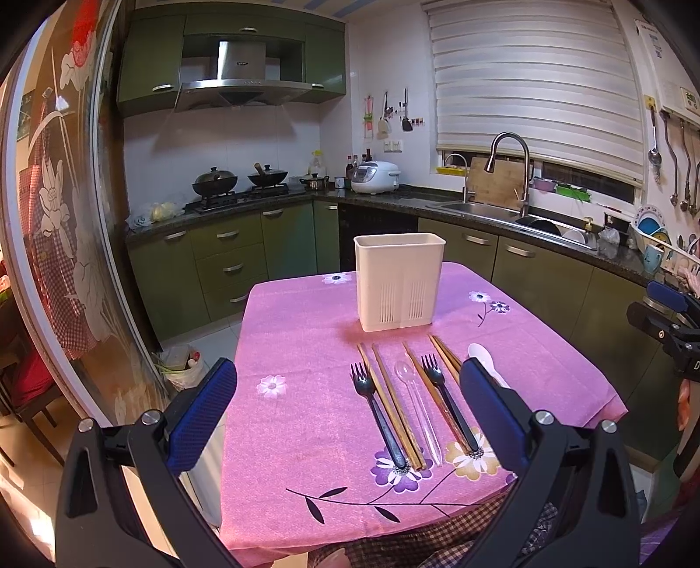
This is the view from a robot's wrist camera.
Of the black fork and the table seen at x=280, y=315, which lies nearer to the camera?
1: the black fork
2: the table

1

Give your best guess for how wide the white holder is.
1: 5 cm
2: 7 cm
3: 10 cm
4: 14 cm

4

